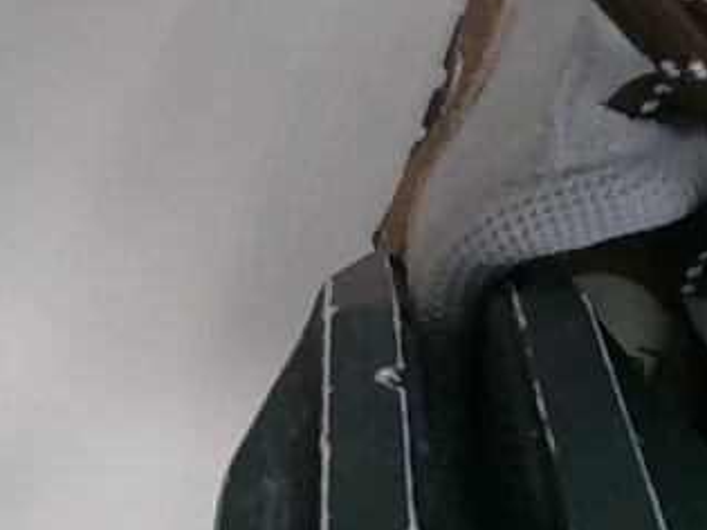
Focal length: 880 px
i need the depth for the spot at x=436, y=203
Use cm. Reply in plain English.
The spot at x=436, y=203 appears at a camera distance of 7.9 centimeters.

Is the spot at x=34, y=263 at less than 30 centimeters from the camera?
yes

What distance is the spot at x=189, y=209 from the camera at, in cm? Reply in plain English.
The z-distance from the camera to the spot at x=189, y=209 is 15.8 centimeters.

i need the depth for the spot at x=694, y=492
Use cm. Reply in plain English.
The range from the camera to the spot at x=694, y=492 is 6.3 centimeters.

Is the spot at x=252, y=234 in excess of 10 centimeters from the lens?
yes

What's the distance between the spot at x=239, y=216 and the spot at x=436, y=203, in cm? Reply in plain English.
Measured in 3D, the distance from the spot at x=239, y=216 to the spot at x=436, y=203 is 8.7 centimeters.

